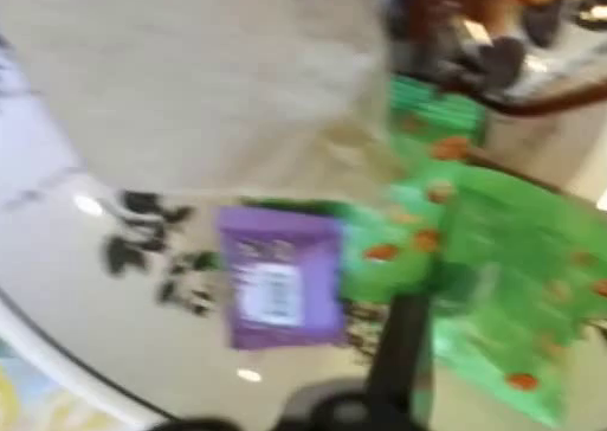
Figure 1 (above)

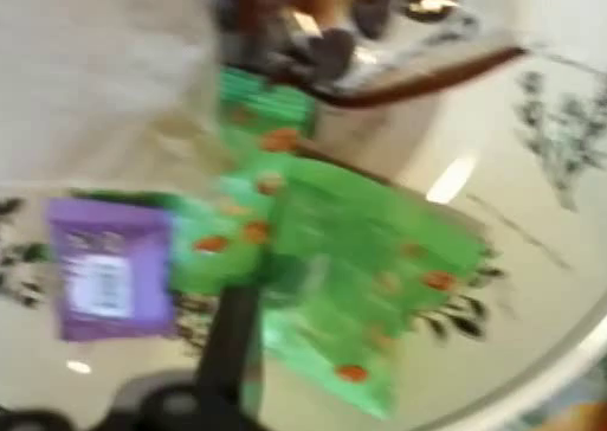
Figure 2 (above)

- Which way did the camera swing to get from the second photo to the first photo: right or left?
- left
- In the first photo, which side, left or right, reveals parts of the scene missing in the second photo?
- left
